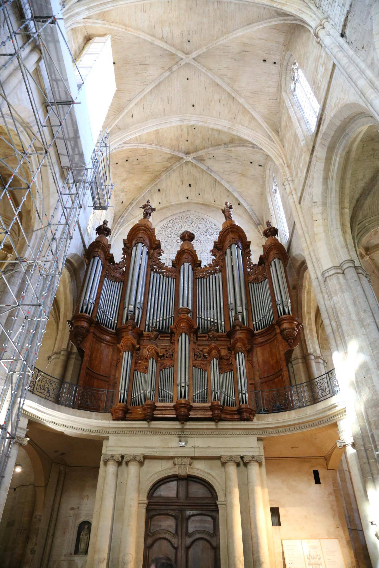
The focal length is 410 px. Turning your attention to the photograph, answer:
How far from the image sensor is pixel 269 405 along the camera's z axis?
9.90m

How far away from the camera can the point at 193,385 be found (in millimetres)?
9555

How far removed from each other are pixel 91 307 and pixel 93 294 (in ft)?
1.47

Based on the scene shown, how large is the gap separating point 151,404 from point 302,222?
241 inches

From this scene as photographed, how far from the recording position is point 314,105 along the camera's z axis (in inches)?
435

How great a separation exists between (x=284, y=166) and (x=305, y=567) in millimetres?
10693

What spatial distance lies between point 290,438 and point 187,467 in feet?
8.02

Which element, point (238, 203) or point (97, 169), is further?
point (238, 203)

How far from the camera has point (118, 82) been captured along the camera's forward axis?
45.8ft

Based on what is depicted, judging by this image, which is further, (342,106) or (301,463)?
(301,463)

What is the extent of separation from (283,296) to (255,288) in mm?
1216

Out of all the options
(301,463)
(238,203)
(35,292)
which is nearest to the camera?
(35,292)

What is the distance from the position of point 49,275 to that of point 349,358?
231 inches

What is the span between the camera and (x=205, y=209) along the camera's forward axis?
60.3 feet

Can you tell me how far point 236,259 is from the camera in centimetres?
1264

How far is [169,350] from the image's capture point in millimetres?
10172

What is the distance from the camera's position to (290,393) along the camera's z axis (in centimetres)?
959

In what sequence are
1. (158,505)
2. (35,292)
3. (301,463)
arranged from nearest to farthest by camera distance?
(35,292)
(158,505)
(301,463)

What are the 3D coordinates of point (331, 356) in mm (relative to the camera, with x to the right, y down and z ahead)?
(4958, 2555, 14234)

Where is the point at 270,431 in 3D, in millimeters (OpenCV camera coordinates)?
(1811, 3305, 9133)

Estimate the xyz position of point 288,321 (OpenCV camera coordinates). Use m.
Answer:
(2.52, 0.97, 10.35)

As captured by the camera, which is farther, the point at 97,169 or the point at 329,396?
the point at 97,169

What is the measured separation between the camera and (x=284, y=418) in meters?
9.02
